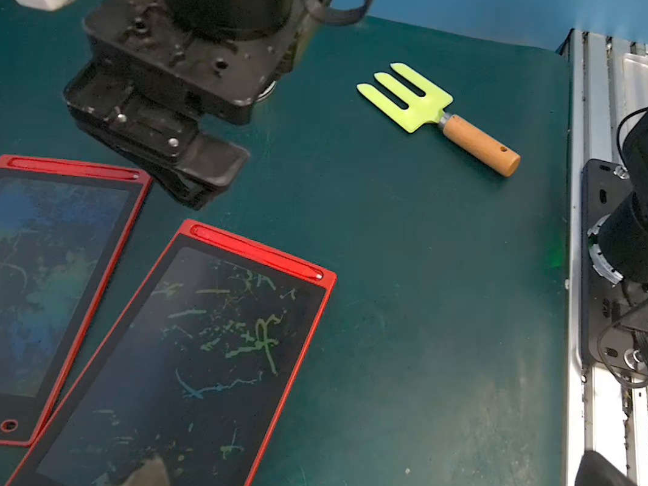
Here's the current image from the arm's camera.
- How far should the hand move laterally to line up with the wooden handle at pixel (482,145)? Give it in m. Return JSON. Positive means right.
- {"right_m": 0.105}
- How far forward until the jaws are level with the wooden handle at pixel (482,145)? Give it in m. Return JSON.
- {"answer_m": 0.314}
